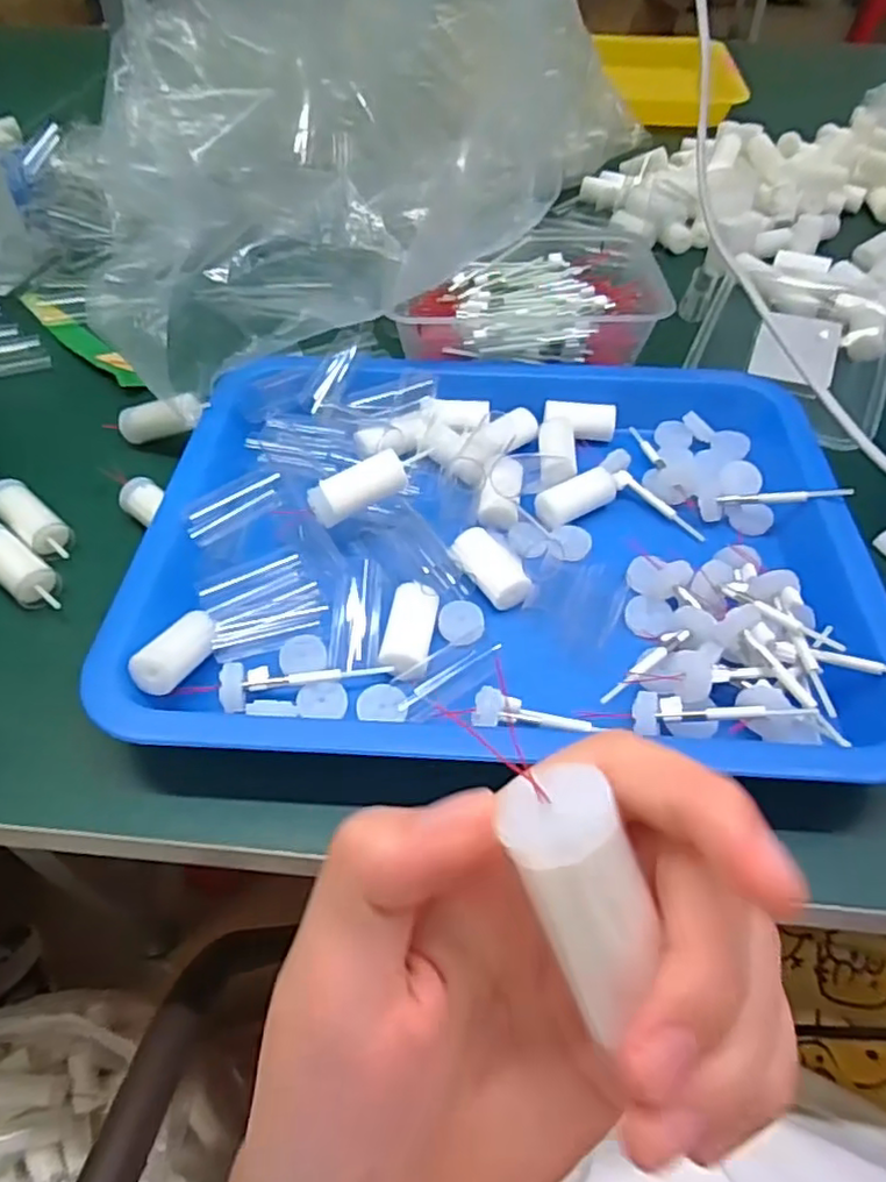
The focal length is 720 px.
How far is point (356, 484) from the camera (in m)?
0.342
